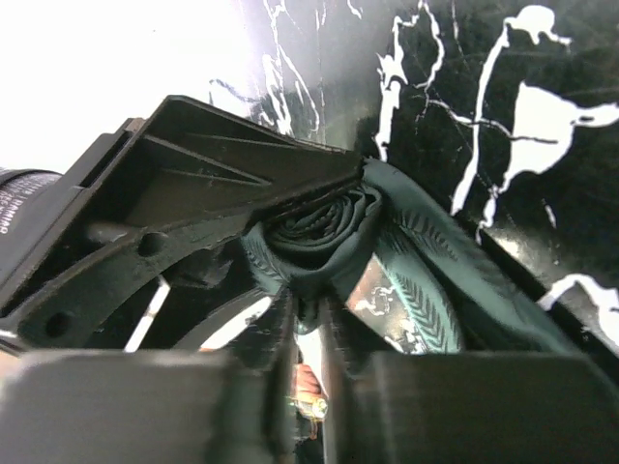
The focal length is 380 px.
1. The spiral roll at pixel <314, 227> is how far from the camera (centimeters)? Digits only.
14.2
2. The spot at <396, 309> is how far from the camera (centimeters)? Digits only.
19.6
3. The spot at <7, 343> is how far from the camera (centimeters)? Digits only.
9.8
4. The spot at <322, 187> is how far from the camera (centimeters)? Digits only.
13.7
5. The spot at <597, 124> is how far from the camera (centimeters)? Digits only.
6.3
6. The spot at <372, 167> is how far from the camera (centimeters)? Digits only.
13.9
